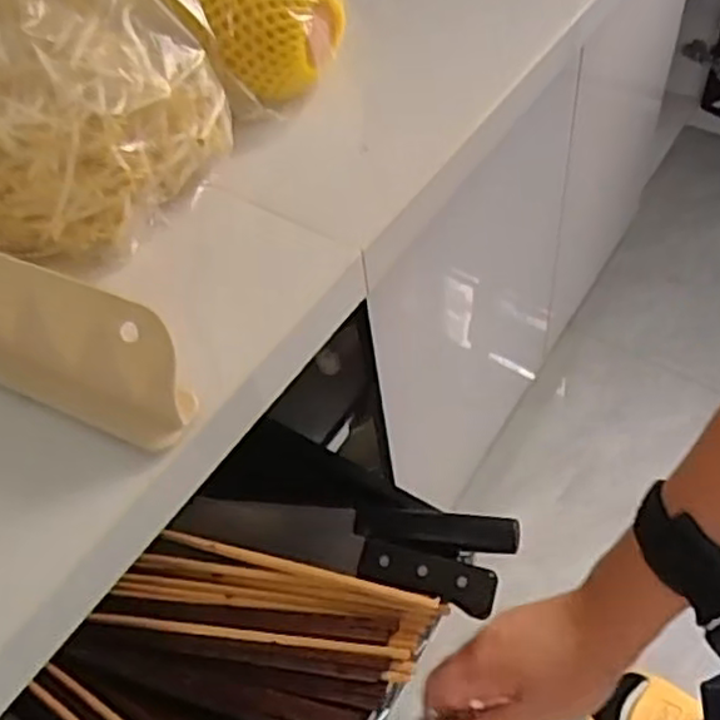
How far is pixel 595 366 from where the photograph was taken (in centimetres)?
141.2

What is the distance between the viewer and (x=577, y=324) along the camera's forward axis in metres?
1.44

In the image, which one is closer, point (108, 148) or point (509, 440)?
point (108, 148)

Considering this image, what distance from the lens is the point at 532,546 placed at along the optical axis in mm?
1187

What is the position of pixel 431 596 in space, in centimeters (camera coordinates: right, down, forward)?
(5.2, 15.9, 54.6)

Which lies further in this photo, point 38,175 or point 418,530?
point 418,530

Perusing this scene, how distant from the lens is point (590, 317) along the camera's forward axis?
1.46 meters

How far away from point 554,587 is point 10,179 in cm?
95.2

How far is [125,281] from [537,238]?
4.771 feet

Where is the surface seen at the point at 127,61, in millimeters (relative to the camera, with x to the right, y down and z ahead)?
(-128, -169, 438)

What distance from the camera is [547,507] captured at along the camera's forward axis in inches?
48.47

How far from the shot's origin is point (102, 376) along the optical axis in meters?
0.40

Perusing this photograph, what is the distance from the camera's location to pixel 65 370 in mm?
413

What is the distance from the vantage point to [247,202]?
503mm

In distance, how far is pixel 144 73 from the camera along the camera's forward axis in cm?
44.3

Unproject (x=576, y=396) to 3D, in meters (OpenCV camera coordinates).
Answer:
(0.393, 0.061, 1.366)

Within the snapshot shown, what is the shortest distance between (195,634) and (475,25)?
707mm

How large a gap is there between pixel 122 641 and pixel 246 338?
254 millimetres

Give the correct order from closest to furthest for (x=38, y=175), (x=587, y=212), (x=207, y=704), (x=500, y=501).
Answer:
(x=38, y=175), (x=207, y=704), (x=500, y=501), (x=587, y=212)

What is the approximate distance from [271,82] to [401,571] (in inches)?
13.71

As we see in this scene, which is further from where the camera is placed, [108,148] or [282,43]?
[282,43]

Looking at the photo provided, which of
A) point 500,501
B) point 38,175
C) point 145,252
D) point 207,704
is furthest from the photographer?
point 500,501

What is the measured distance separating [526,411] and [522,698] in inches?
37.15
